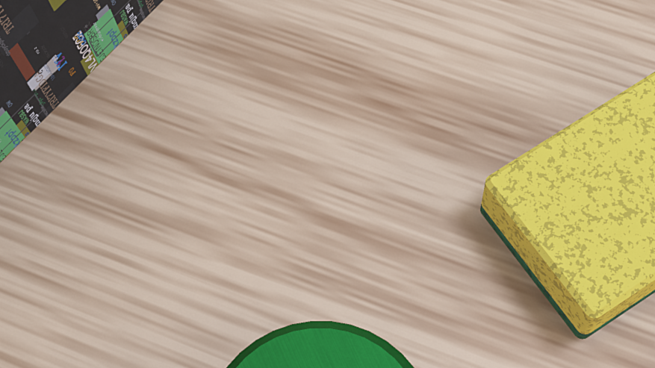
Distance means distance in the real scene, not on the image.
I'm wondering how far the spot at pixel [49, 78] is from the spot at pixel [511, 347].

22.4 centimetres

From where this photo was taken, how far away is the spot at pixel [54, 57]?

46.5 centimetres

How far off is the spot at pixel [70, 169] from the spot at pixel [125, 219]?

3.5 centimetres

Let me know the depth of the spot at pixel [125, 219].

46.6 centimetres

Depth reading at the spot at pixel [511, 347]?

43.4 centimetres

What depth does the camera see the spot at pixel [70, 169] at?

47.7 centimetres

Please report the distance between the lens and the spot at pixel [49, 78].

47.1 centimetres

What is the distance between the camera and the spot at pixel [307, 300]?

44.7 centimetres

